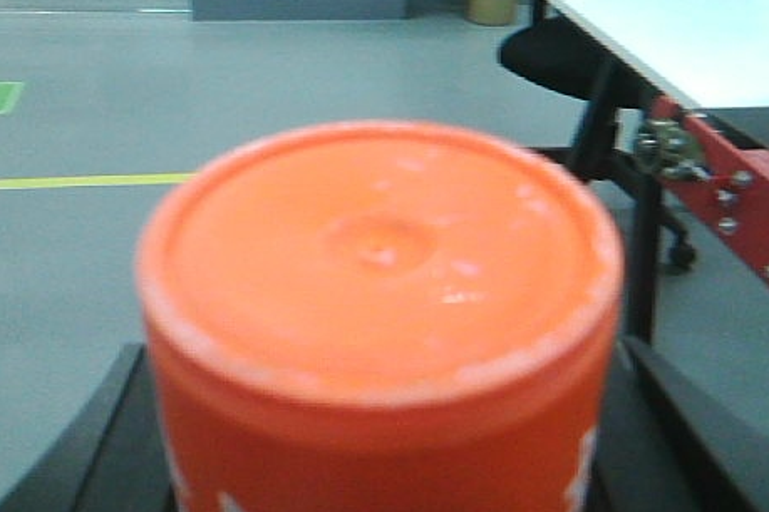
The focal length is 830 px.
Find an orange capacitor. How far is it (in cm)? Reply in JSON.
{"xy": [379, 298], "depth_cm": 7.8}
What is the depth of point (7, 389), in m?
1.62
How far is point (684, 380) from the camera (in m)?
0.11
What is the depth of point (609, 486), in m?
0.10
